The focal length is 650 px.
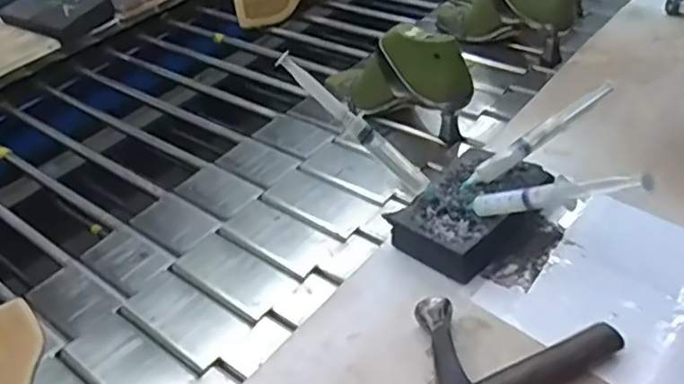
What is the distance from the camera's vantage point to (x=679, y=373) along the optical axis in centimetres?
43.6

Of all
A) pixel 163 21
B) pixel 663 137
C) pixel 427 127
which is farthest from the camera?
pixel 163 21

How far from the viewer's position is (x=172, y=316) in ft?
1.952

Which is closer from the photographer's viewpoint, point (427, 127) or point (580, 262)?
point (580, 262)

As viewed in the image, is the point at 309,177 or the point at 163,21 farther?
the point at 163,21

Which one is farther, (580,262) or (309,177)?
(309,177)

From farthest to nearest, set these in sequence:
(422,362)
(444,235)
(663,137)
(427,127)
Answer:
(427,127) > (663,137) > (444,235) > (422,362)

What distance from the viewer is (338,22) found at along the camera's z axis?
1089mm

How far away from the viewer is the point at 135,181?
771mm

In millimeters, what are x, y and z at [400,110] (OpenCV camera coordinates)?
(74, -102, 810)

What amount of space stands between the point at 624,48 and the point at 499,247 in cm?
40.1

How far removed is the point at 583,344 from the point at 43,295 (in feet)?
1.644

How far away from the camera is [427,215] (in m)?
0.531

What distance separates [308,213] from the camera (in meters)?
0.689

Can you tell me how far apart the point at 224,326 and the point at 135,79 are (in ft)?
1.860

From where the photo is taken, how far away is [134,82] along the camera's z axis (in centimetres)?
99.9

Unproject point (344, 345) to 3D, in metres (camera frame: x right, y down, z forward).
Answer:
(0.002, 0.115, 0.481)

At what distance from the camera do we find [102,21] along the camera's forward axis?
1061mm

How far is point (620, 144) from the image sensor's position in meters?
0.621

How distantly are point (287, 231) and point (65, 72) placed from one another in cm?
57.5

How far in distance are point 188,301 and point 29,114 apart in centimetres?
49.9

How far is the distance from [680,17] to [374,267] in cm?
56.9

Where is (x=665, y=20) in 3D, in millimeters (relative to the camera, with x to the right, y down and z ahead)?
(417, -222, 832)
